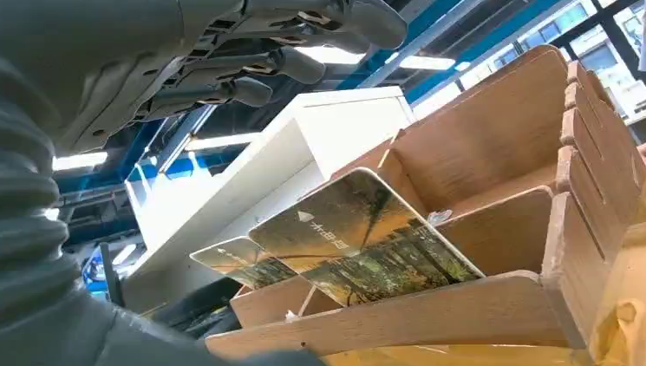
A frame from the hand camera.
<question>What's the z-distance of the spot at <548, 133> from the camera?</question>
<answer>17.9 cm</answer>
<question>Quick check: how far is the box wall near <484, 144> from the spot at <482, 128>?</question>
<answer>0.8 cm</answer>
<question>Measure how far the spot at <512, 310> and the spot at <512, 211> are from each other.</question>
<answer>3.1 cm</answer>
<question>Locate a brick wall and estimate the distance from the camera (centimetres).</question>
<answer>not visible</answer>
